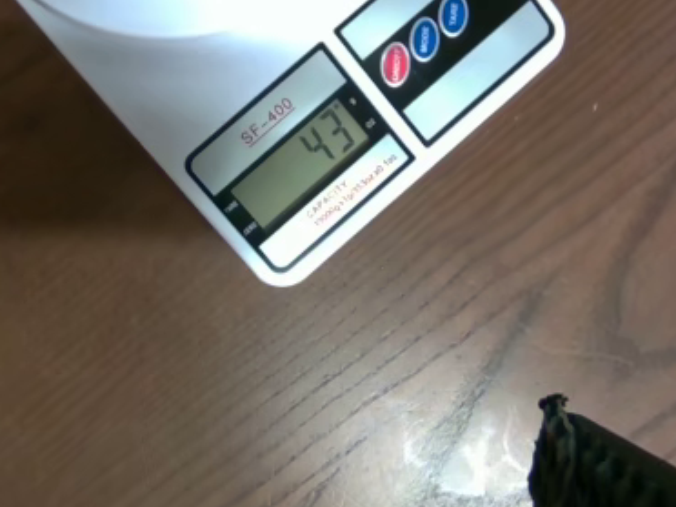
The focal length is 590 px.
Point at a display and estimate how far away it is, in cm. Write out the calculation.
Position in the image: (331, 137)
Opposite edges: (247, 208), (353, 118)
Size in pixels = √((353 - 247)² + (208 - 118)²) = 139 px
Real size ≈ 5.1 cm
Distance = focal length · real size / size in pixels = 590 · 5.1 / 139 = 21.6 cm
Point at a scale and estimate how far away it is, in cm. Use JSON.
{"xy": [302, 42], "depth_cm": 21.3}
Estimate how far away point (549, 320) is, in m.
0.24
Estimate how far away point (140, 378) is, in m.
0.23
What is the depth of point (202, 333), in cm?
23.4
